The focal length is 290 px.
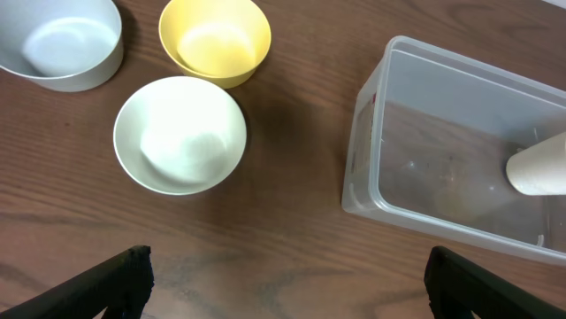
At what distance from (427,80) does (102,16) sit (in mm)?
378

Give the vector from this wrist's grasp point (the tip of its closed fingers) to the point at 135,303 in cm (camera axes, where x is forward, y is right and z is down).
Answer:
(-0.7, -4.6, 1.1)

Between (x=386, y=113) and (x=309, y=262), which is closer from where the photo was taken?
(x=309, y=262)

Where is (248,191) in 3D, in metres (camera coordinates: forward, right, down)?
(0.314, -0.040, 0.035)

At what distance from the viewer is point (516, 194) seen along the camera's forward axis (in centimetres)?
38.9

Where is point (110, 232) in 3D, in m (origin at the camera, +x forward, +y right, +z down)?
(0.275, -0.168, 0.070)

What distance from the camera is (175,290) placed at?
273 millimetres

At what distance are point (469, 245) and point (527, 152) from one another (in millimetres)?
137

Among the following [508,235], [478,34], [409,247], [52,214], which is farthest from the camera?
[478,34]

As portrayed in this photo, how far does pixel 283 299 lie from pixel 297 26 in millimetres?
341

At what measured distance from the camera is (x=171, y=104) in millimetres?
300

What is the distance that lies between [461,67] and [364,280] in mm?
253

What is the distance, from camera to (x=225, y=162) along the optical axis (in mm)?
307

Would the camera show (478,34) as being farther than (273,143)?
Yes

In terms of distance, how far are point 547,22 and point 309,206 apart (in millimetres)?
567

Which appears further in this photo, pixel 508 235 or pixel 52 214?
pixel 508 235

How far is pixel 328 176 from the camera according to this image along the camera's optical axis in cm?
33.9

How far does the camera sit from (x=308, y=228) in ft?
1.037

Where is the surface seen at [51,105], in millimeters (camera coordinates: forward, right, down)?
(297, -244, -58)

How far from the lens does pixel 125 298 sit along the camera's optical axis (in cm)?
8.5

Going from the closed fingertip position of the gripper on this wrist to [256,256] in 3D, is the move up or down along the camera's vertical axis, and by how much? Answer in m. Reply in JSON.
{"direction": "down", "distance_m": 0.066}

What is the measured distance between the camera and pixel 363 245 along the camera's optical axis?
1.063ft

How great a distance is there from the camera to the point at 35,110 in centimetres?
29.3

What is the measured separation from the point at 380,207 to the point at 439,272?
15.3cm

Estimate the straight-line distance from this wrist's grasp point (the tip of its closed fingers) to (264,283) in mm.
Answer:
217

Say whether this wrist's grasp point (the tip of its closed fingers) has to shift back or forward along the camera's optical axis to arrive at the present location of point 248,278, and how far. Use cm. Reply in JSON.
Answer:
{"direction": "forward", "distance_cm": 19.4}

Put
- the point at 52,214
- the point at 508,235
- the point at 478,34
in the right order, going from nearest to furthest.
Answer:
the point at 52,214 → the point at 508,235 → the point at 478,34
